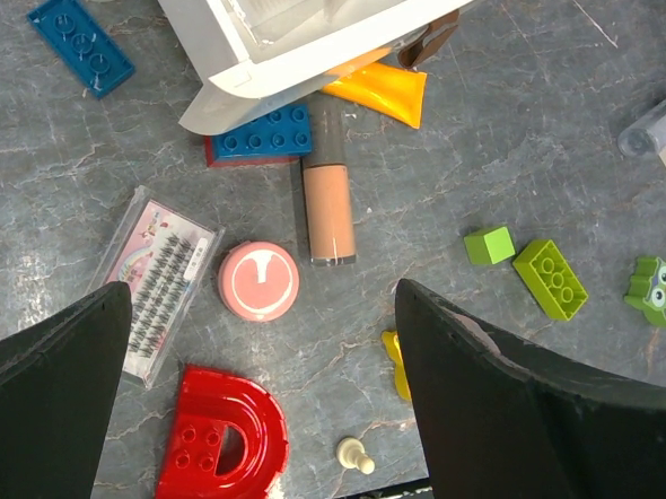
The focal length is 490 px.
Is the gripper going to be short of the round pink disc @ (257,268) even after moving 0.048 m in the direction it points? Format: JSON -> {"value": true}
